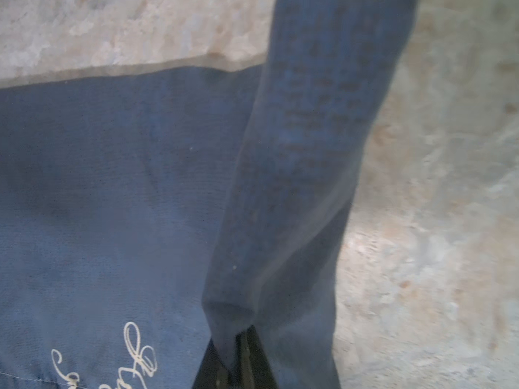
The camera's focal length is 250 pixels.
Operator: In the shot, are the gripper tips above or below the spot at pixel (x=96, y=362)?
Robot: above
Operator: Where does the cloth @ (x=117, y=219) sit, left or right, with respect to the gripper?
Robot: left
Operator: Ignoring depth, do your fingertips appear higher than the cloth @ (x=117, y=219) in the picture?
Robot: no
